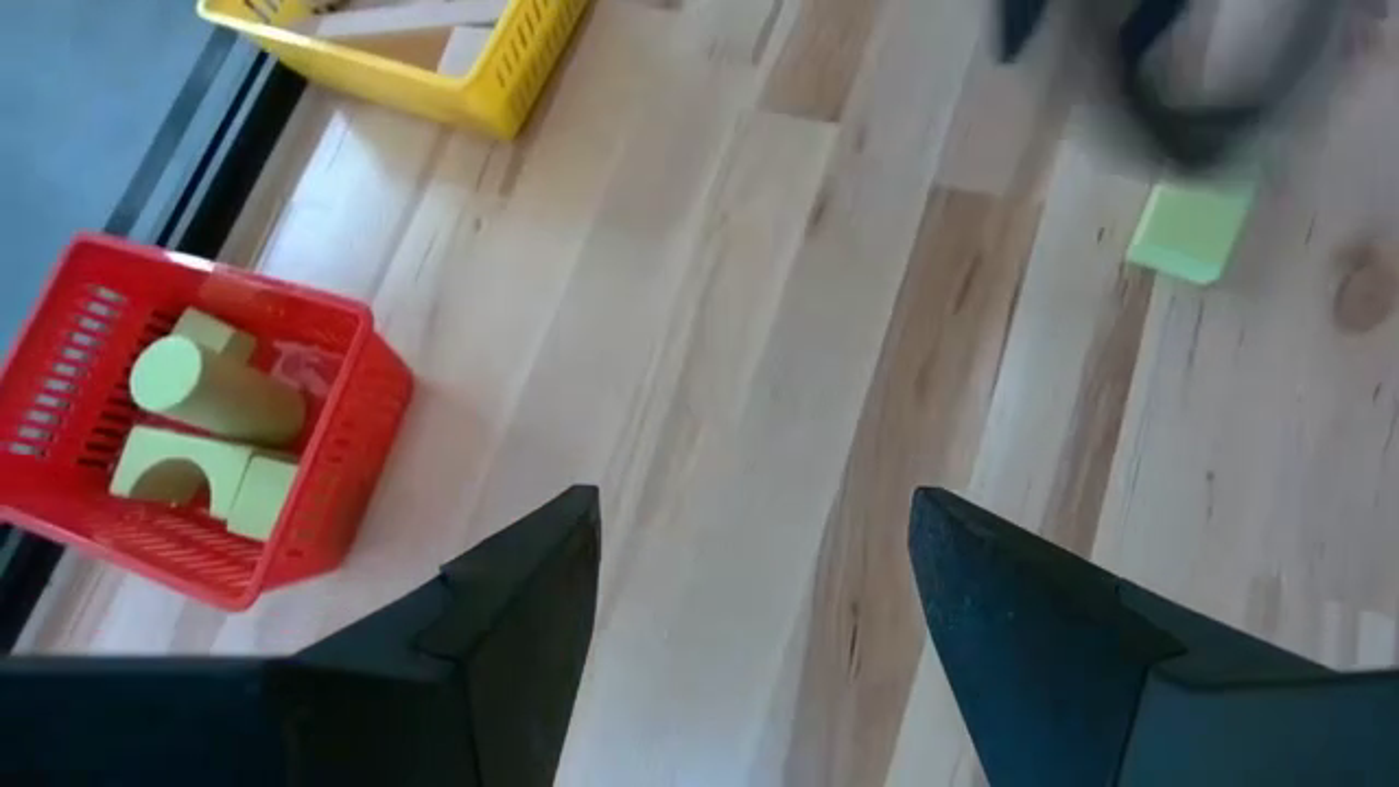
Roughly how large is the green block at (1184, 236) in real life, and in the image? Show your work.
Real size ≈ 3.4 cm
Edge pixels: (1170, 276), (1204, 186)
Size in the image = sqrt((1204 - 1170)^2 + (276 - 186)^2) = 96 px
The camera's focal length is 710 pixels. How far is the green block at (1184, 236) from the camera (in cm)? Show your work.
Distance from the camera = focal length * real size / size in the image = 710 * 3.4 / 96 = 25.1 cm
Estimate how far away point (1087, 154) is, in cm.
28.0
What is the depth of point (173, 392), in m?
0.26
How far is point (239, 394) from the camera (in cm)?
27.4
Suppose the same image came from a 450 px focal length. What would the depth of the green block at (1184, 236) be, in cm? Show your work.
Distance from the camera = focal length * real size / size in the image = 450 * 3.4 / 96 = 15.9 cm
